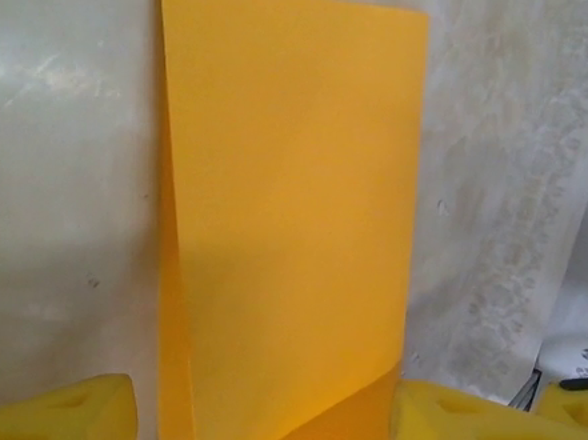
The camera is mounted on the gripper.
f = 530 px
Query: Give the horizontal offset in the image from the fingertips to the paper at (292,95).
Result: right 0.006 m
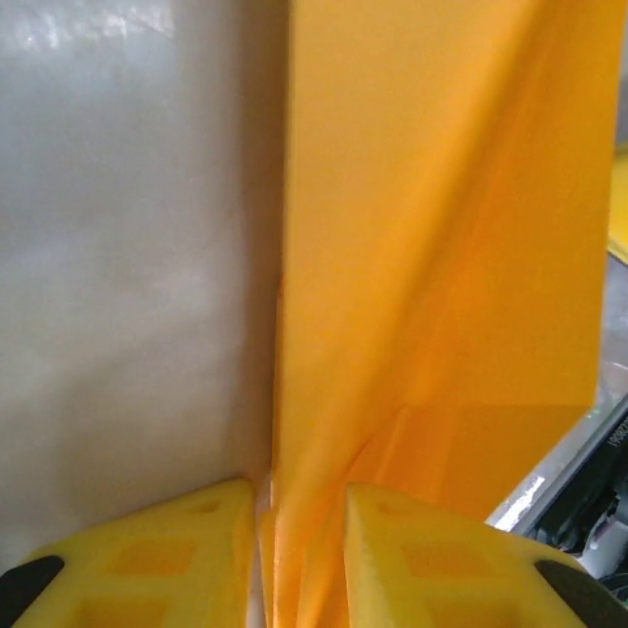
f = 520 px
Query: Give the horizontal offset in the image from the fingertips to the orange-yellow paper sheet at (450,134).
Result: right 0.027 m
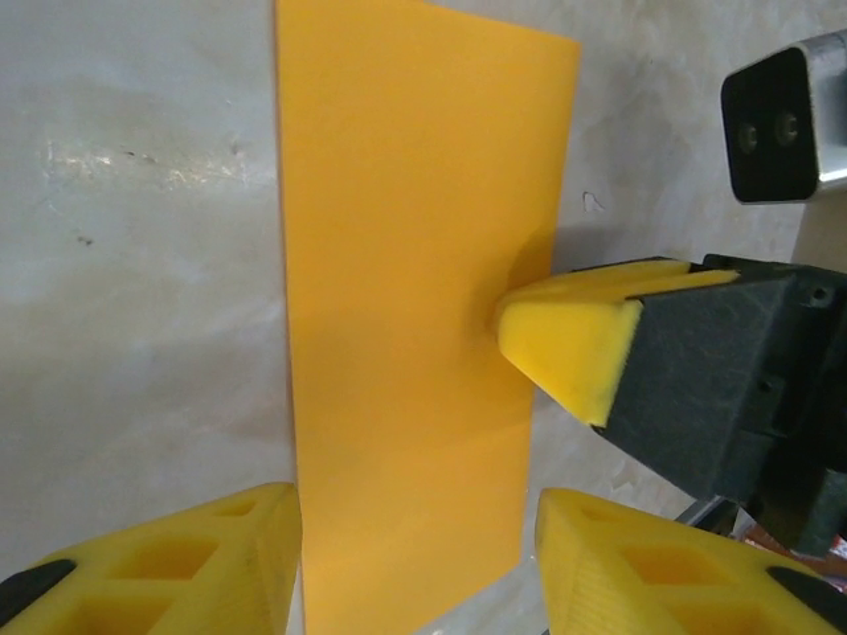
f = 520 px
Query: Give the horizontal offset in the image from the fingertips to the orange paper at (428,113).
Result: right 0.002 m
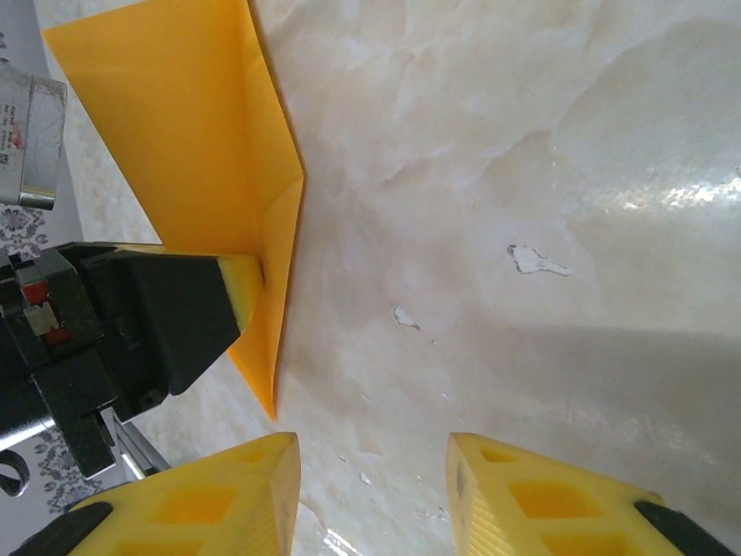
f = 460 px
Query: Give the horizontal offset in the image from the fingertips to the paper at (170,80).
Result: left 0.081 m
